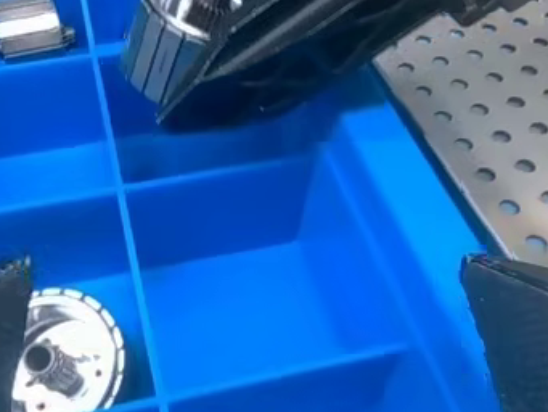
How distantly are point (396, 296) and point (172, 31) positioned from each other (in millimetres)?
77

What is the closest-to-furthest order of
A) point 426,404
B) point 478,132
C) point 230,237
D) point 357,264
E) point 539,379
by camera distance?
point 539,379
point 426,404
point 357,264
point 230,237
point 478,132

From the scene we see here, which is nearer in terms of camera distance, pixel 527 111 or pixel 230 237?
pixel 230 237

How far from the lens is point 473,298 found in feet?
0.342

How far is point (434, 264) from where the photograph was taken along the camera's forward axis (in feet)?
0.427

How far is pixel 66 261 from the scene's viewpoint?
16.4 cm

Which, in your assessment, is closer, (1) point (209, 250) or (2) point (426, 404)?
(2) point (426, 404)

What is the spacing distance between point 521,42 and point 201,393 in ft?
0.791

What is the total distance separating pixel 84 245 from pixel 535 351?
0.368 ft

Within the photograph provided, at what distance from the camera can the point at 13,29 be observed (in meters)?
0.201

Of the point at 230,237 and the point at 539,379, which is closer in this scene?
the point at 539,379

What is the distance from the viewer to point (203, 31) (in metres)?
0.147

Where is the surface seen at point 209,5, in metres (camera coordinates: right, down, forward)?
(-0.016, -0.048, 0.152)

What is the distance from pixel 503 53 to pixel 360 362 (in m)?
0.206

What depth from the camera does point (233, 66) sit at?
134mm

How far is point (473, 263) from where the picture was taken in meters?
0.105

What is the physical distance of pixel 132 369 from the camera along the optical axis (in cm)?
15.6

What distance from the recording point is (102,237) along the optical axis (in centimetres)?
16.2

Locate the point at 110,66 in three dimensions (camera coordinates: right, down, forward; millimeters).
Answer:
(-50, -43, 190)

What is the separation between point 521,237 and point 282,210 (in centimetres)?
9.3

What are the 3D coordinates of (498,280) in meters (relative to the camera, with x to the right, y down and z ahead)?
(0.033, 0.011, 0.098)

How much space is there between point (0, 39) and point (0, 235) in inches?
3.24

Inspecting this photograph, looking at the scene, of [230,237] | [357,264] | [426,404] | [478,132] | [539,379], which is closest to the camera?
[539,379]
